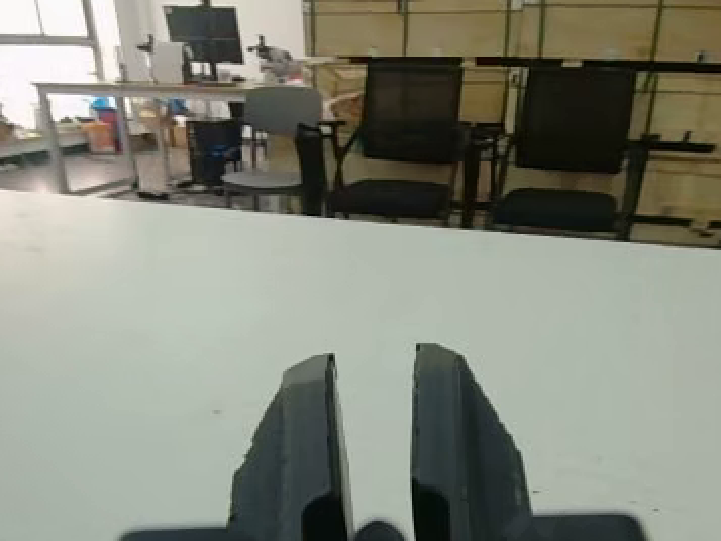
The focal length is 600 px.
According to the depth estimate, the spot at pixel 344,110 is 2.95 metres from the camera.
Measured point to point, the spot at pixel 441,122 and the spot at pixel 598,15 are 0.73 metres apart.
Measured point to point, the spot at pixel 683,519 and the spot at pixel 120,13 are 5.28 metres apart.
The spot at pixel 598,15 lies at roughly 2.56 metres from the camera.
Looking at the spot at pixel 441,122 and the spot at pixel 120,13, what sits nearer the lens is the spot at pixel 441,122.
